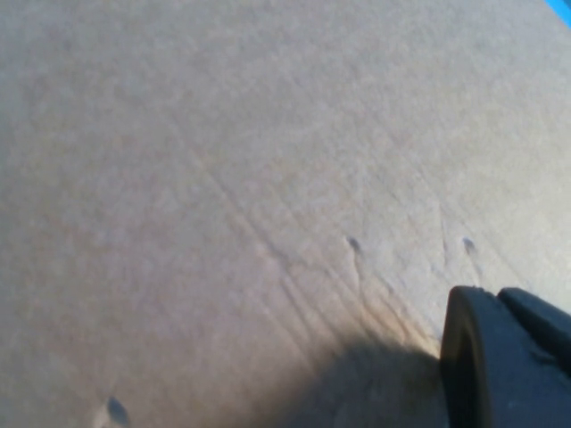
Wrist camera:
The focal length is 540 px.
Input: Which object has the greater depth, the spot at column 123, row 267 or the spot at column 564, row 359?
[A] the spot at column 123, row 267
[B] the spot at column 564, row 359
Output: A
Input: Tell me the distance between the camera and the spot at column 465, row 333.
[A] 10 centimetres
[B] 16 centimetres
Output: A
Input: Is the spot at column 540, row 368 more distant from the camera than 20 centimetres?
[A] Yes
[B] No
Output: B
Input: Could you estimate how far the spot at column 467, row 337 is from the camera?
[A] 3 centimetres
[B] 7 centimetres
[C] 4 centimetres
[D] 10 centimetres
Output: D
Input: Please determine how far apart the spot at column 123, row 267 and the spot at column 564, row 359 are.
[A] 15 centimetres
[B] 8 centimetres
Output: B
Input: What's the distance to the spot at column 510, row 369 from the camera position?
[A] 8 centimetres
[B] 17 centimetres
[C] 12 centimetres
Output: A
